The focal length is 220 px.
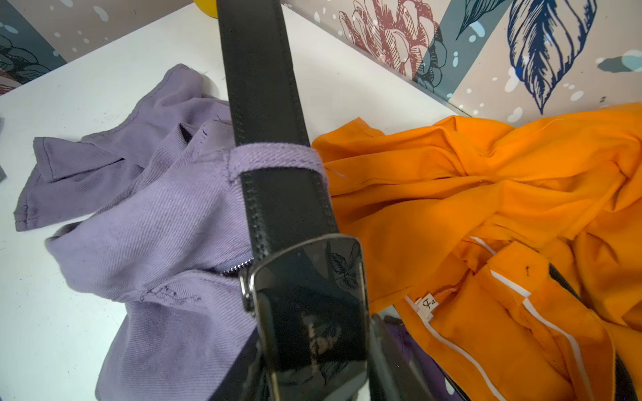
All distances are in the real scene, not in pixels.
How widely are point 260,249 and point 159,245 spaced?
74mm

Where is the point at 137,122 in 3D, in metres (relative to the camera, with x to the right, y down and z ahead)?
(-0.301, -0.117, 0.372)

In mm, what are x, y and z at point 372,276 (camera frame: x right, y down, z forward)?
(62, 85, 263)

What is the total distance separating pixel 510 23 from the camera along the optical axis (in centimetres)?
35.0

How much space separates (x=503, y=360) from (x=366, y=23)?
0.593 metres

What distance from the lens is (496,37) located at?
0.371m

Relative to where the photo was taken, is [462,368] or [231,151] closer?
[231,151]

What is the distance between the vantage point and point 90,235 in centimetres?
12.0

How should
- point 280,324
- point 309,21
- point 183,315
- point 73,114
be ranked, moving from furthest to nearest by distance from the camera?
point 309,21, point 73,114, point 183,315, point 280,324

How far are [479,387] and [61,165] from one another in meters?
0.603

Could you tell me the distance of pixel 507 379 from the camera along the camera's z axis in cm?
25.9

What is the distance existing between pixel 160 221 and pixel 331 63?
46.5 cm

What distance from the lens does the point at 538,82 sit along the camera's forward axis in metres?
0.370

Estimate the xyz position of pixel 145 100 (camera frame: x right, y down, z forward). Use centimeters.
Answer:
(-29.9, -15.6, 38.6)

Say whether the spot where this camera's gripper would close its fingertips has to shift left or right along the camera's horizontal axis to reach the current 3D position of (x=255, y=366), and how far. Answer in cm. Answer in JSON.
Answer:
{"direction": "left", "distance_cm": 2.0}

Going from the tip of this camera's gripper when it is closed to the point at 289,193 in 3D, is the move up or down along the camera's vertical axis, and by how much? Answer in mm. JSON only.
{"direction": "up", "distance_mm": 52}

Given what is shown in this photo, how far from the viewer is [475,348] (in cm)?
27.0

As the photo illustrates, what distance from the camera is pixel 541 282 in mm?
257

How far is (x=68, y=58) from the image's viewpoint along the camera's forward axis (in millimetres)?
476

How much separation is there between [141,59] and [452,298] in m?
0.666

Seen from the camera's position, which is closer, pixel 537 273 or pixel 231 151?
pixel 231 151

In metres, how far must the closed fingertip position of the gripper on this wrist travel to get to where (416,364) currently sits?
0.233

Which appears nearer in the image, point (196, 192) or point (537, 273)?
point (196, 192)

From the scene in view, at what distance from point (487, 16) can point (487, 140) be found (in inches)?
7.33

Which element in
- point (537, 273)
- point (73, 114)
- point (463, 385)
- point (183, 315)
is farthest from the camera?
point (73, 114)

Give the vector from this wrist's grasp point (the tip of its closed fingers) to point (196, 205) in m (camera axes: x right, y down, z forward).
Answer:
(-0.060, -0.047, 0.014)

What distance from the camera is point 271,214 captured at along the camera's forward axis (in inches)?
3.40
